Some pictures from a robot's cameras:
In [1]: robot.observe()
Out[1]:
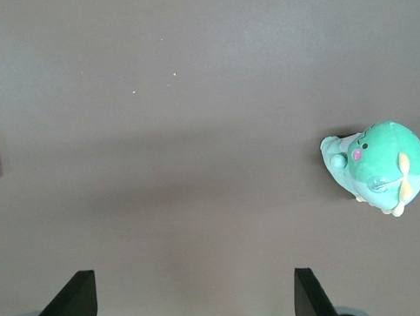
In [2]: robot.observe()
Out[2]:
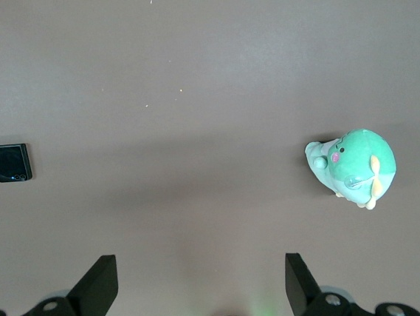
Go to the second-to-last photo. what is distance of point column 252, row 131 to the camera Around 24.1 inches.
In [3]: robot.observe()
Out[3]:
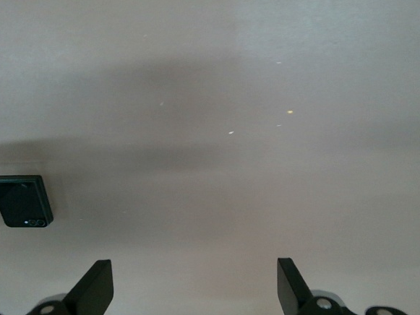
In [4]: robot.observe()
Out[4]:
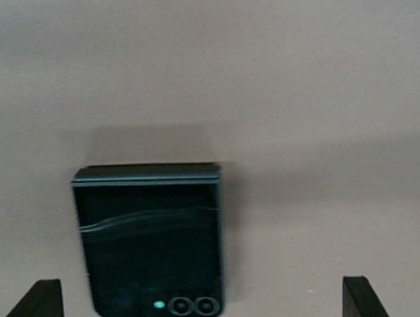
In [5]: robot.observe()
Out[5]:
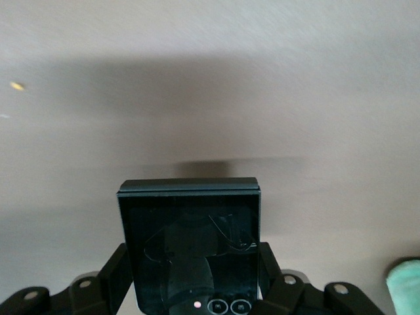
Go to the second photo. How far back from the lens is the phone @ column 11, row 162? Around 25.2 inches.
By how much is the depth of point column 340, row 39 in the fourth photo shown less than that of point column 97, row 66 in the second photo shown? 15.3 inches.
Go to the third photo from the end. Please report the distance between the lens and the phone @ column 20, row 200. Around 16.3 inches.
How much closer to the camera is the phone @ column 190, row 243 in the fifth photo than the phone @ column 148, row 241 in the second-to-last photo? 4.3 inches.
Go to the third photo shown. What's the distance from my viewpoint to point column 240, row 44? Around 13.2 inches.
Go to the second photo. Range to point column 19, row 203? Around 26.8 inches.
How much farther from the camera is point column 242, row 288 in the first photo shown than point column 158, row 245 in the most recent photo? 21.8 inches.
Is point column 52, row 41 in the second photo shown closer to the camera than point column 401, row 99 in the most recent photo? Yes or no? No.
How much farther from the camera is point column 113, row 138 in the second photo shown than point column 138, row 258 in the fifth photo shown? 19.6 inches.
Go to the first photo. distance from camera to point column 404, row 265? Around 25.8 inches.
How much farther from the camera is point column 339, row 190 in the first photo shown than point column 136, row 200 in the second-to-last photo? 15.7 inches.
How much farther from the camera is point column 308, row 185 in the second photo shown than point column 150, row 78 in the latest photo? 18.9 inches.
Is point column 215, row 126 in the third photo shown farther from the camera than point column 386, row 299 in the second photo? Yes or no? No.
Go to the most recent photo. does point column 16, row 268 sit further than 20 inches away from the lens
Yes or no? No.
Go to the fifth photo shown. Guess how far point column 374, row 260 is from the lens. Around 7.6 inches.
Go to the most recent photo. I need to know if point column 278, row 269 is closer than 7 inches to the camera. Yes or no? Yes.
